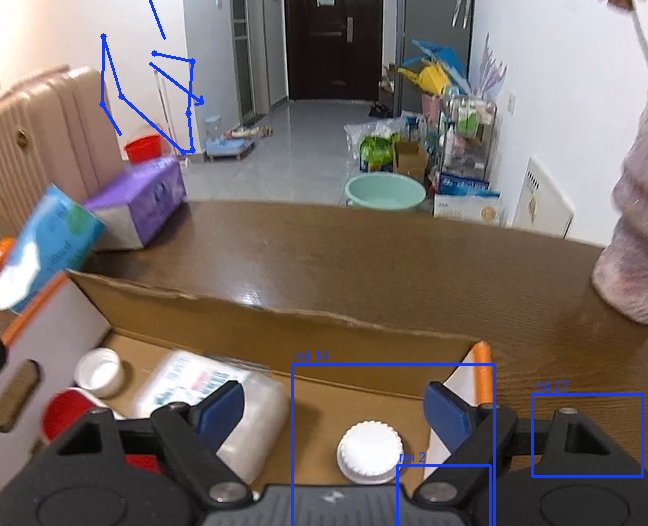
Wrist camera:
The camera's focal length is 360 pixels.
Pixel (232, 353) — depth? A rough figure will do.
Approx. 25 centimeters
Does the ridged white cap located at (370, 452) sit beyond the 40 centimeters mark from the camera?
No
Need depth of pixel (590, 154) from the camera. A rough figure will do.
Approx. 71 centimeters
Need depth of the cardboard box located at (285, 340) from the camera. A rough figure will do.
Approx. 22 centimeters
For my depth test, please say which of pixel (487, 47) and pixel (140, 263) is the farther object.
Pixel (487, 47)
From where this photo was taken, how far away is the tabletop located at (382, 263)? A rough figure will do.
Approx. 36 centimeters
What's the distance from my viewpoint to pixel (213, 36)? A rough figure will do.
Approx. 239 centimeters
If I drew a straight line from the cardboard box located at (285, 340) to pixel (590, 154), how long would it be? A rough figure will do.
Approx. 93 centimeters
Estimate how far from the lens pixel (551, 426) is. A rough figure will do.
Approx. 7 centimeters
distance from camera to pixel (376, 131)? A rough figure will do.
Approx. 238 centimeters
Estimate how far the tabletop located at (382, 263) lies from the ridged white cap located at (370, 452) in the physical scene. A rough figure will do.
Approx. 21 centimeters
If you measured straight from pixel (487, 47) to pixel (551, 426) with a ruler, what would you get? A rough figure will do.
Approx. 226 centimeters
